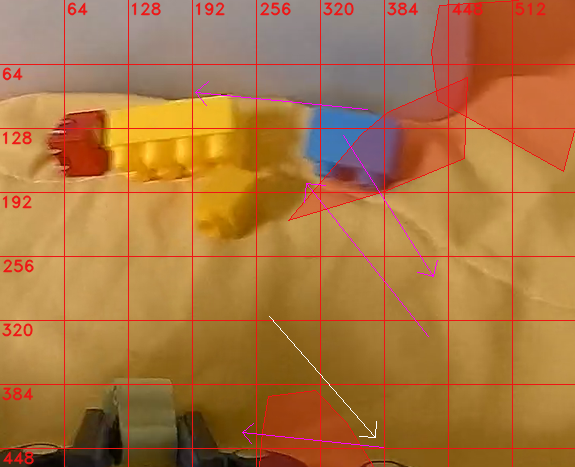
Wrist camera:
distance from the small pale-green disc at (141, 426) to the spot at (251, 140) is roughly 4.6in
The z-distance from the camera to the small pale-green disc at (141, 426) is 5.1in.
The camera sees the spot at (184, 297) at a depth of 7.3in.
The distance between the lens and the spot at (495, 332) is 6.3in.
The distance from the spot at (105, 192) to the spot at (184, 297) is 2.4in.
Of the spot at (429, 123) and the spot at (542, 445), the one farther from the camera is the spot at (429, 123).
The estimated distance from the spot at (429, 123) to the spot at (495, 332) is 3.3in.
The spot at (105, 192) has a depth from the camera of 8.6in.
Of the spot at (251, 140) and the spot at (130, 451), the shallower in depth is the spot at (130, 451).
